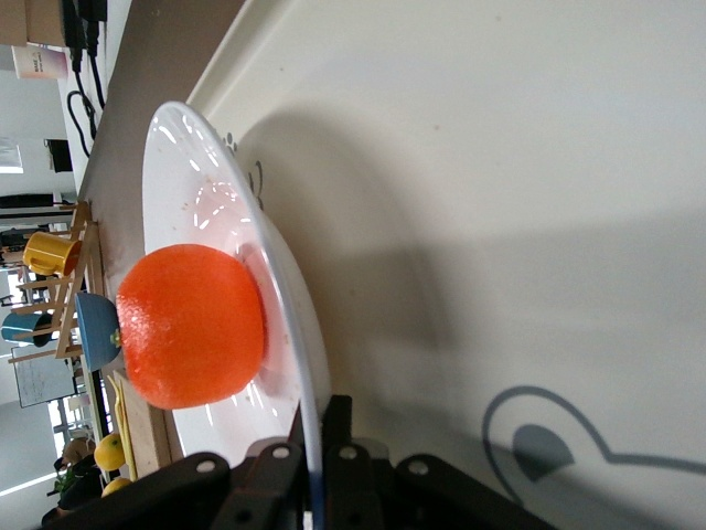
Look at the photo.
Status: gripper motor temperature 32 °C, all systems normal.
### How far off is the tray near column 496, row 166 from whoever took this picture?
10.3 centimeters

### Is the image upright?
No, it's turned sideways

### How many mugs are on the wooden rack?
Two mugs

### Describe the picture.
A sideways view shows a shiny orange fruit in a white dish at a black gripper, beside a white surface with a grey heart-like design, with mugs on a wooden rack in the background.

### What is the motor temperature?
32 °C

